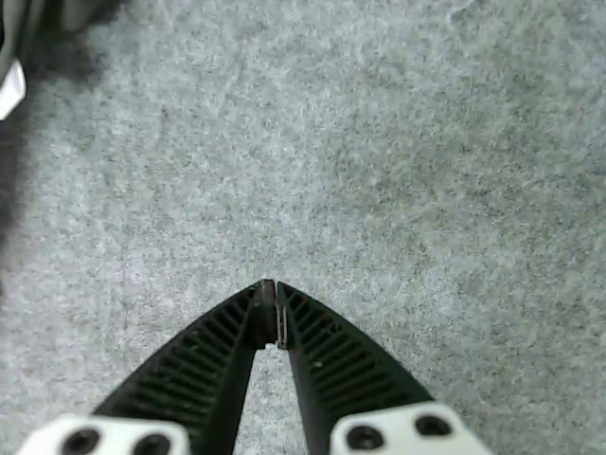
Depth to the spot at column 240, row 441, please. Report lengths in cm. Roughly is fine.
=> Approximately 20 centimetres.
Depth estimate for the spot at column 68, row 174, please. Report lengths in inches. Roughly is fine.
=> Its depth is about 7 inches.
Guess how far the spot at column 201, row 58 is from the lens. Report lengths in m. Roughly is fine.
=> That's 0.16 metres.
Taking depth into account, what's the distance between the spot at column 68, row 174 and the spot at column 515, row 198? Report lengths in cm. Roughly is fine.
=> Best guess: 18 centimetres.
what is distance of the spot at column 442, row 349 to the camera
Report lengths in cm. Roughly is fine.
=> I'd say 18 centimetres.
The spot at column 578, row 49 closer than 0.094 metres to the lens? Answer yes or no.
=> no
